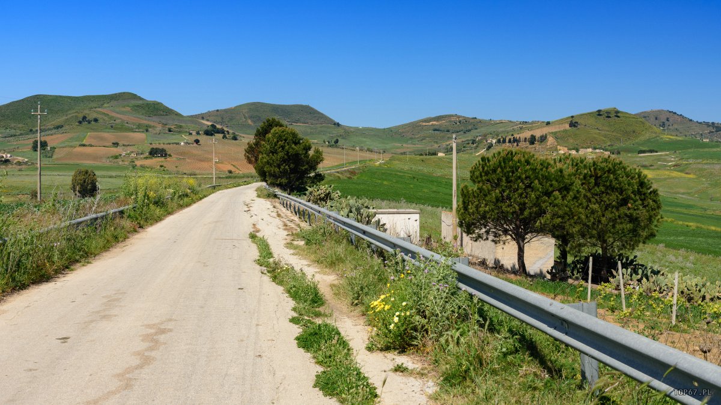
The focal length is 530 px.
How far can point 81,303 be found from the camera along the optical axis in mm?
7691

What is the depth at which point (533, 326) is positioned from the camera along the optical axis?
4609mm

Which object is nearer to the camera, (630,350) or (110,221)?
(630,350)

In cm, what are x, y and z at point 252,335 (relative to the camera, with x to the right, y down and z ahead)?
(-129, 158, 630)

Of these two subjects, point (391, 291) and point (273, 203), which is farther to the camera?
point (273, 203)

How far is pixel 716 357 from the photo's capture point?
532cm

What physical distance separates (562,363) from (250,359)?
3030mm

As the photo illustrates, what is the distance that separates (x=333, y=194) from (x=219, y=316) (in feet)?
56.9

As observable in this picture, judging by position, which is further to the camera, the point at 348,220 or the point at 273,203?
the point at 273,203

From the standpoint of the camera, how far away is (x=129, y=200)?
840 inches

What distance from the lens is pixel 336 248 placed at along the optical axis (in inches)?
484

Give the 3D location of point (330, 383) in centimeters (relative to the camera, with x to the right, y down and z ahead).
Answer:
(-27, 160, 467)

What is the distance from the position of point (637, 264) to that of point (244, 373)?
18.8m

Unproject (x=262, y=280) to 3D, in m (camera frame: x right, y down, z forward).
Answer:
(-1.84, 1.47, 9.97)

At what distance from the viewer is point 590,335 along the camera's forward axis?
3795mm

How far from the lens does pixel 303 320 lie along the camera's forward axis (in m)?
6.92

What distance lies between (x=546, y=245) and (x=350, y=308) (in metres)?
16.7

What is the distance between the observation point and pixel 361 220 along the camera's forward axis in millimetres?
15344

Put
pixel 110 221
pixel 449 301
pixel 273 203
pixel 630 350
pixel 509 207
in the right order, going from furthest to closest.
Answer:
pixel 273 203
pixel 509 207
pixel 110 221
pixel 449 301
pixel 630 350

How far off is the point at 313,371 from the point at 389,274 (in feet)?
12.3

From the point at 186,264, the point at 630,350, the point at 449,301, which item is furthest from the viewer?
the point at 186,264

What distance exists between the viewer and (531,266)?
22.6m

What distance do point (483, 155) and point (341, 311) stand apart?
48.5 ft
